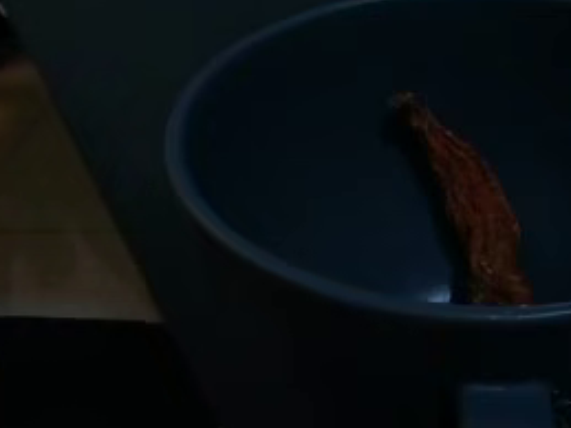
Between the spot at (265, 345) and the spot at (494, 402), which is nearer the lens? spot at (494, 402)
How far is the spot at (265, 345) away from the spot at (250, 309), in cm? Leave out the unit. 0.8
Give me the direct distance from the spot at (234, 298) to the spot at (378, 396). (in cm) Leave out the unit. 2.6
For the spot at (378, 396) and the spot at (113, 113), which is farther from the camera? spot at (113, 113)
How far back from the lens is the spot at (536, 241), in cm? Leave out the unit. 19.3
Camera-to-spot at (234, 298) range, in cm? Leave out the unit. 12.9
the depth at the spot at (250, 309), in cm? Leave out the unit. 12.5
